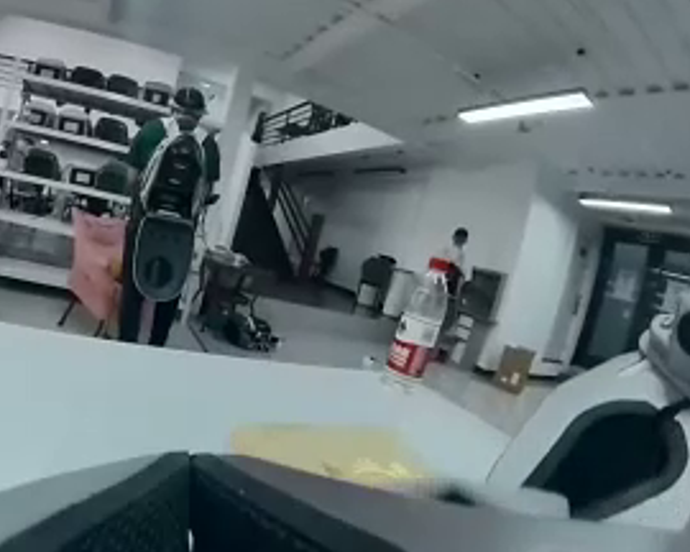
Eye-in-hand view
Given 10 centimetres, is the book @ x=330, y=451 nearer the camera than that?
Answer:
No
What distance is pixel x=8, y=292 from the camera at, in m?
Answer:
Around 2.442 metres
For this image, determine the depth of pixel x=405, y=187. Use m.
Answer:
Around 5.832 metres
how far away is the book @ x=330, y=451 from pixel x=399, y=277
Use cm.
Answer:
Around 538.0 centimetres
